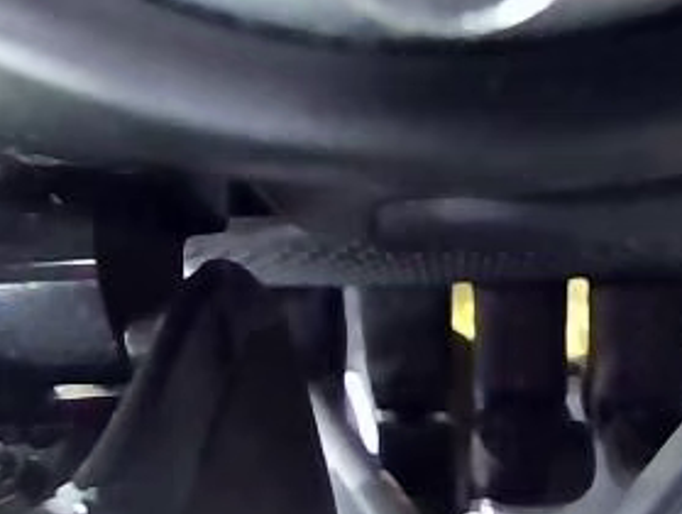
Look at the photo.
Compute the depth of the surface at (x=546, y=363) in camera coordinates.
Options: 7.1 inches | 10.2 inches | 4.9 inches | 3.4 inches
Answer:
4.9 inches
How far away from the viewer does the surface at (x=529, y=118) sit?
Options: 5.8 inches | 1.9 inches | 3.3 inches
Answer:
1.9 inches
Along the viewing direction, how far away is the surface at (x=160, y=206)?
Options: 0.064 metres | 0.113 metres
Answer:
0.064 metres
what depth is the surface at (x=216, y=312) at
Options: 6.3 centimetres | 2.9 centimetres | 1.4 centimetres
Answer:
6.3 centimetres
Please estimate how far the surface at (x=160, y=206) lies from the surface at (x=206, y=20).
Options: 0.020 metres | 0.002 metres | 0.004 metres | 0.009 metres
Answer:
0.020 metres
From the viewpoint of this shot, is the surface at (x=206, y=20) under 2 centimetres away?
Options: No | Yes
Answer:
No
